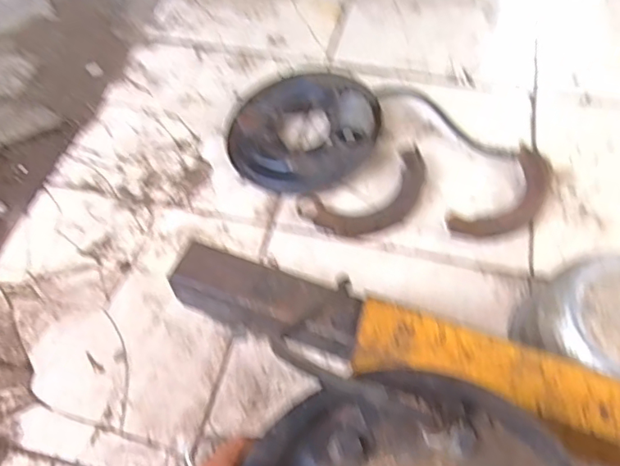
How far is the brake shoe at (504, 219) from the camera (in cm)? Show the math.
Edge pixels: (455, 232), (539, 154)
Physical size across the view ≈ 18.7 cm
Size in the image = √((539 - 455)² + (232 - 154)²) = 115 px
Focal length ≈ 540 px
Distance from the camera = focal length · physical size / size in the image = 540 · 18.7 / 115 = 87.8 cm
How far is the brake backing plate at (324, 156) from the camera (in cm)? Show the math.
Edge pixels: (227, 133), (379, 132)
Physical size across the view ≈ 26.5 cm
Size in the image = √((379 - 227)² + (133 - 132)²) = 152 px
Distance from the camera = focal length · physical size / size in the image = 540 · 26.5 / 152 = 94.1 cm
